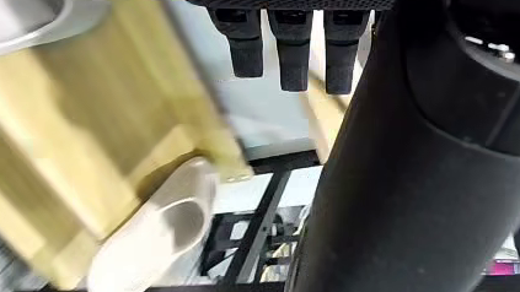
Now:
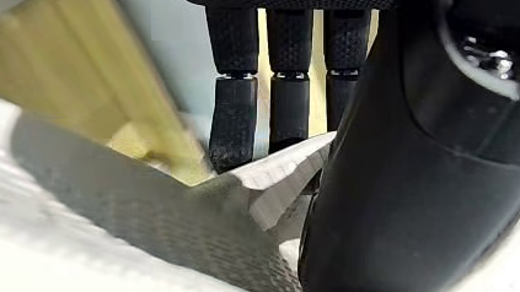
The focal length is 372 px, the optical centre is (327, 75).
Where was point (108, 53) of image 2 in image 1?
[161, 64]
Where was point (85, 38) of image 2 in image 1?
[143, 52]
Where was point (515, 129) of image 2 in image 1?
on the gripper
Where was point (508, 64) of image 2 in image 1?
on the gripper
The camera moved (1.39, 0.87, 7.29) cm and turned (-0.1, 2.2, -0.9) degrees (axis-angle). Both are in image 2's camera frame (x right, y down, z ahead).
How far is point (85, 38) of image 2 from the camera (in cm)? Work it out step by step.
In image 1: (143, 52)
Lens distortion: small
Corrected for the turn = (143, 52) rotated by (0.1, -2.2, 0.9) degrees = (125, 48)
Parallax in x = 125 - 85 = 40 px
Pixels from centre = 125 - 327 = -202 px
Depth = (focal length × move right - pixels from centre × move ahead) / parallax = (372 × 1.39 - (-202) × 7.29) / 40 = (517.08 - (-1472.58)) / 40 = 1989.66 / 40 = 49.7 cm
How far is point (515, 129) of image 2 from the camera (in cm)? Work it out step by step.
In image 1: it moves with the camera, so can't triangulate
Depth by eye ≈ 5.5 cm
